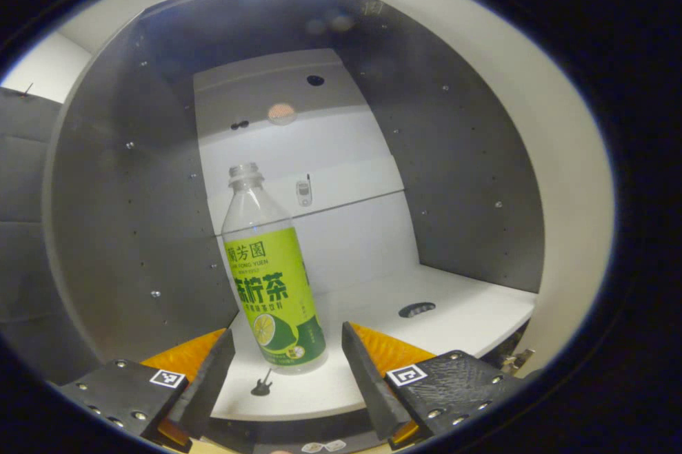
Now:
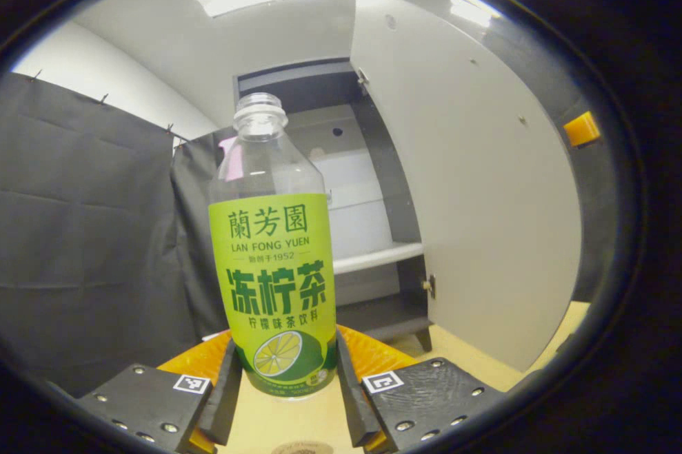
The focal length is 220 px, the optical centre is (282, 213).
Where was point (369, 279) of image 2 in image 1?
hidden
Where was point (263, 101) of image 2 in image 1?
moved
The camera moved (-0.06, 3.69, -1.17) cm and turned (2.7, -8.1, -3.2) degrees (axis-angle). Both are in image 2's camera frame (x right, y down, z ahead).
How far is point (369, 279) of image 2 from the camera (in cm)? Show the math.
In image 1: hidden, so can't triangulate
Depth by eye ≈ 52.7 cm
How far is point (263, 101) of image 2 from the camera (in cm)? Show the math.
In image 1: it moved, so can't triangulate
Depth by eye ≈ 11.4 cm
